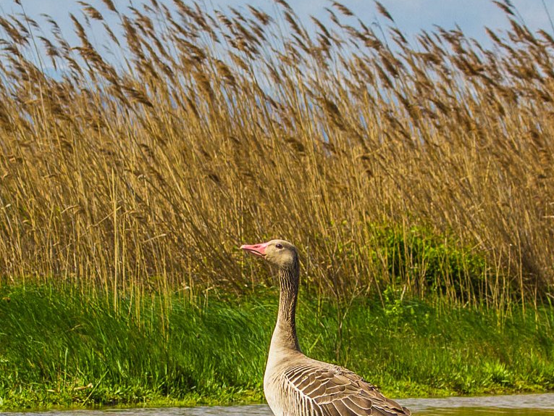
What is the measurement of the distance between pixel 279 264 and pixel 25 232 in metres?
13.0

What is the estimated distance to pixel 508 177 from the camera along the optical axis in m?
36.5

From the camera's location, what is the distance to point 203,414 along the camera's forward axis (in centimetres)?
2685

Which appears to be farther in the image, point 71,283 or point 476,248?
point 476,248

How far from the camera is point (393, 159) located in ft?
118

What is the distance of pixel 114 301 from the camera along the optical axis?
29.9 metres

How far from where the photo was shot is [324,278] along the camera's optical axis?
3339cm

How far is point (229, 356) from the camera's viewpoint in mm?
29917

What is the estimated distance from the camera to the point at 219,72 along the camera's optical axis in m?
34.6

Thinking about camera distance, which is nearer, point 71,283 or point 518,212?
point 71,283

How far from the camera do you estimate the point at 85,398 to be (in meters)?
27.7

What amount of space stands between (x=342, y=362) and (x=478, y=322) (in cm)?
373

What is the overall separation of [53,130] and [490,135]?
6.91 m

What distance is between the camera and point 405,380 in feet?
102

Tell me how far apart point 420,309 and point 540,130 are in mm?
5423

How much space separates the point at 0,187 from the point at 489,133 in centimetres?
845

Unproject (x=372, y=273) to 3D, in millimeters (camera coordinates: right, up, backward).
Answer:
(1134, -778, -34242)

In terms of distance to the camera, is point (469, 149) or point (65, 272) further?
point (469, 149)

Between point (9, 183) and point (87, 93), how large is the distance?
214 cm

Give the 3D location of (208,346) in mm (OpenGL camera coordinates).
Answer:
(-707, -1433, -29930)

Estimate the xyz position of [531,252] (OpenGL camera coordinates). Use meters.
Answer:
(3.20, -0.56, -36.41)
